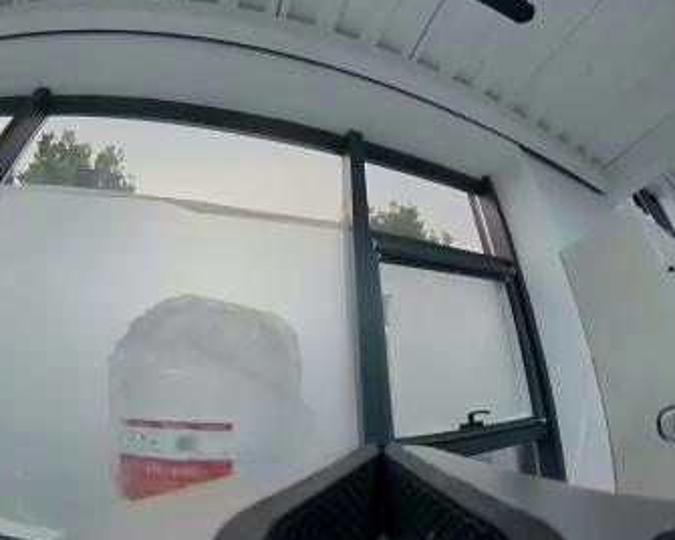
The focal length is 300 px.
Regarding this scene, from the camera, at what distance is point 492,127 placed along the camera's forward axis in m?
1.578

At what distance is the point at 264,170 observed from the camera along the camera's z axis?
1378 millimetres

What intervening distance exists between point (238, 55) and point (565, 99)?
1.920 meters

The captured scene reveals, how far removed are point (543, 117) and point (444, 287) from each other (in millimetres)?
1462

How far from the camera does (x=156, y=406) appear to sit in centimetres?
31.1

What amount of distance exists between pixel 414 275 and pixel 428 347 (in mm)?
325

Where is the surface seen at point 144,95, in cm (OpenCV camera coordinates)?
(-97.0, -87.4, 131.5)

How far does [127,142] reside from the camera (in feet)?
4.118

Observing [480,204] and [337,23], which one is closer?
[337,23]

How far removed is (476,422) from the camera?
1.040m

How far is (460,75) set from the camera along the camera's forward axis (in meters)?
1.507

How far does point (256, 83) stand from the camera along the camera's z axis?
134.8 centimetres

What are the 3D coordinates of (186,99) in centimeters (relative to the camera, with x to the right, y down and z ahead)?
(-75.8, -84.9, 137.1)

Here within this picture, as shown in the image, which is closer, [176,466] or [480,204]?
[176,466]

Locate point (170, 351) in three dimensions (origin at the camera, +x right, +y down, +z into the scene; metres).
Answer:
(-0.201, 0.093, 0.335)

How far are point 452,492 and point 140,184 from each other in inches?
57.28

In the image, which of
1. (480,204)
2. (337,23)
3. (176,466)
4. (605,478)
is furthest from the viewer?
(480,204)

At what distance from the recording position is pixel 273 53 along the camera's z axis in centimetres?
127.5

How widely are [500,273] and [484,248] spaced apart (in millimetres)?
264

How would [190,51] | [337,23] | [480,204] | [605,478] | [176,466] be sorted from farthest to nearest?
[480,204] → [337,23] → [190,51] → [605,478] → [176,466]

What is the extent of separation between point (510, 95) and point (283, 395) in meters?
2.061

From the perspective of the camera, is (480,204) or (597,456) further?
(480,204)

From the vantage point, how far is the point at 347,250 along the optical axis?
49.22 inches
